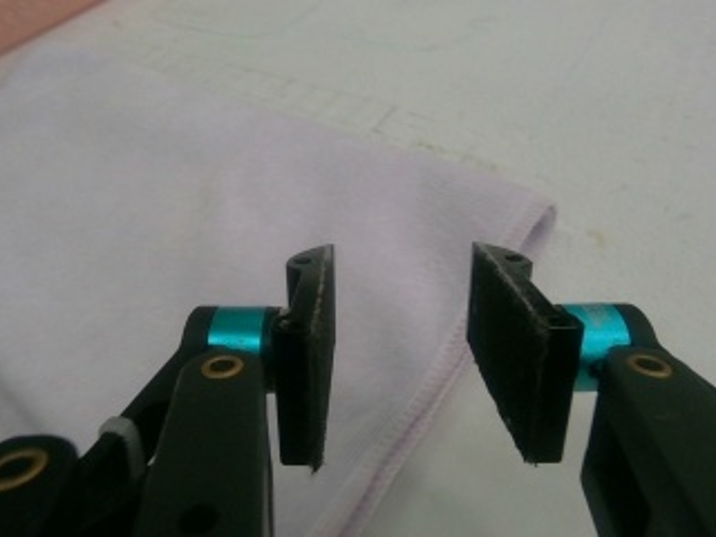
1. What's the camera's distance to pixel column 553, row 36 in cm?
29.7 cm, roughly.
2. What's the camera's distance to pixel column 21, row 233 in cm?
24.5 cm, roughly.
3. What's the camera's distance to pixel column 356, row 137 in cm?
25.8 cm, roughly.
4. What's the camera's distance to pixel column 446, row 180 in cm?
22.2 cm, roughly.
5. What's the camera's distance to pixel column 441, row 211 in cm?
21.2 cm, roughly.
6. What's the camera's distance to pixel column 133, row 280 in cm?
21.4 cm, roughly.
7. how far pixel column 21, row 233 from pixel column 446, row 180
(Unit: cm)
~21.5 cm
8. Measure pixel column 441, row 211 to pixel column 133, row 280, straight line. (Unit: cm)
Straight line: 14.0 cm.
